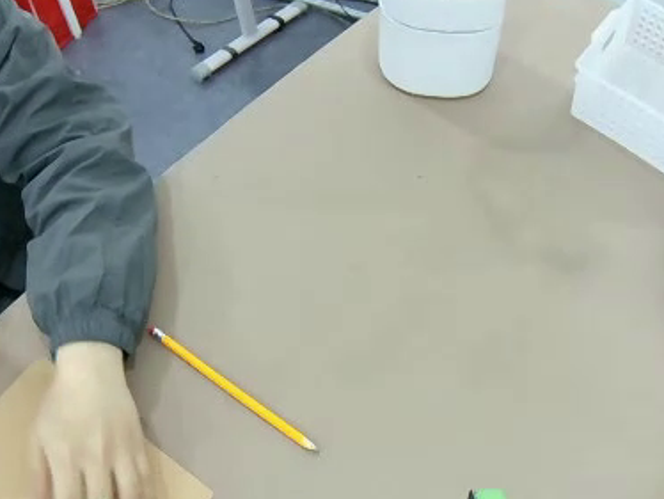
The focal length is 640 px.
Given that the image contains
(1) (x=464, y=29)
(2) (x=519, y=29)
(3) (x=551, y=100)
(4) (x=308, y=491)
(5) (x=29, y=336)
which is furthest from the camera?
(2) (x=519, y=29)

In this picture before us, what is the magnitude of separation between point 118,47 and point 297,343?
2032 millimetres

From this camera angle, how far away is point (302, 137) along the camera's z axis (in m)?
0.67

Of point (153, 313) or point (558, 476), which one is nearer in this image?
point (558, 476)

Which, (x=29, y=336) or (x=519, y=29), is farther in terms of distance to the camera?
(x=519, y=29)

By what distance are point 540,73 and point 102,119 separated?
19.63 inches

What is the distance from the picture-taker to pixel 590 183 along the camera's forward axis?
0.63m

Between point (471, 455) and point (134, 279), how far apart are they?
31.0 cm

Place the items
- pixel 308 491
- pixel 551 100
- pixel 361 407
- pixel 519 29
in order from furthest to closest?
pixel 519 29
pixel 551 100
pixel 361 407
pixel 308 491

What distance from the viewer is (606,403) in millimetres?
505

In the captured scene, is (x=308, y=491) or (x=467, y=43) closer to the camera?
(x=308, y=491)

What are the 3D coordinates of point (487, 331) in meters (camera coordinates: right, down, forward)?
(0.136, 0.069, 0.544)

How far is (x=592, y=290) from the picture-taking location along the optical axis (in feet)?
1.85

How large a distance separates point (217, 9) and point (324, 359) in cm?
210.0

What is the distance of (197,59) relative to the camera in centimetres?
215.7

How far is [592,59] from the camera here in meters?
0.65

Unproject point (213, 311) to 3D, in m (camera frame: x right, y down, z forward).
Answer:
(-0.104, 0.055, 0.559)

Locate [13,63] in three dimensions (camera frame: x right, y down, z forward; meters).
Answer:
(-0.288, -0.179, 0.526)

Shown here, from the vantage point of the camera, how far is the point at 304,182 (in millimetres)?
638

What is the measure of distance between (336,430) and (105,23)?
2.27 m

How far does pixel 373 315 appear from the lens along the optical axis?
0.55 metres

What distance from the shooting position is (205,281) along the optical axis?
577mm

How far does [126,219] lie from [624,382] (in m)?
0.46
